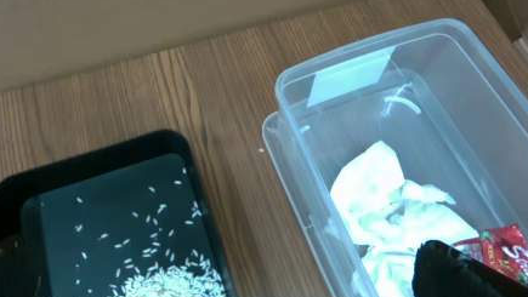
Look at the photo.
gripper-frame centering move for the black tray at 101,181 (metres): left by 0.130, then down by 0.162
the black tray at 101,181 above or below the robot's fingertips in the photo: above
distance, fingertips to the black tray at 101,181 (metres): 0.332
